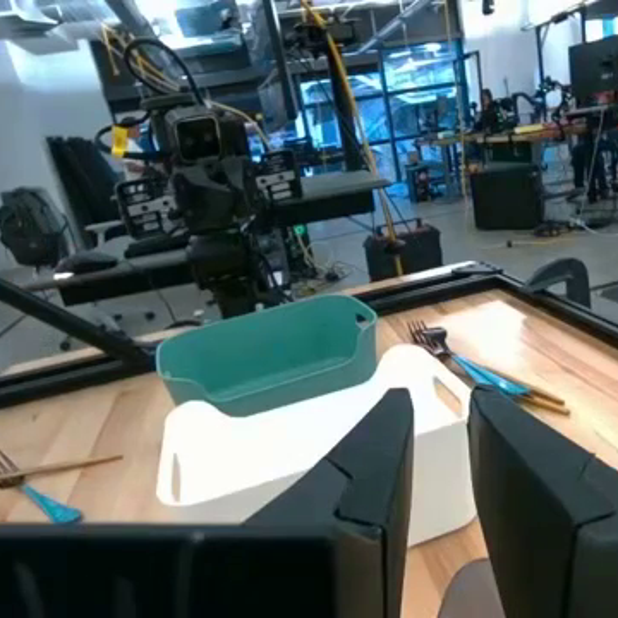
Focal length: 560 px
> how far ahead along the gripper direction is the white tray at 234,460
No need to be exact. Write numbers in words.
two hundred fifty-two millimetres
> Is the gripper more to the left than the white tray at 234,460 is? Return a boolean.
false
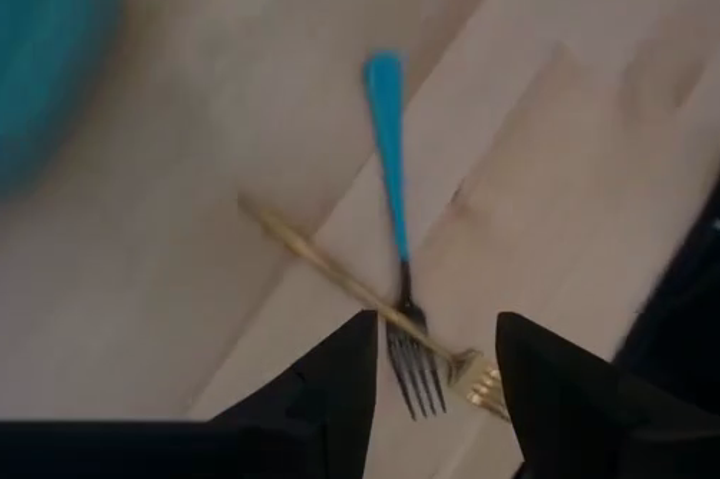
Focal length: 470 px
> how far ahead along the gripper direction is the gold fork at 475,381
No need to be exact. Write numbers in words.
one hundred nineteen millimetres
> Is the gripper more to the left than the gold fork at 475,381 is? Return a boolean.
true
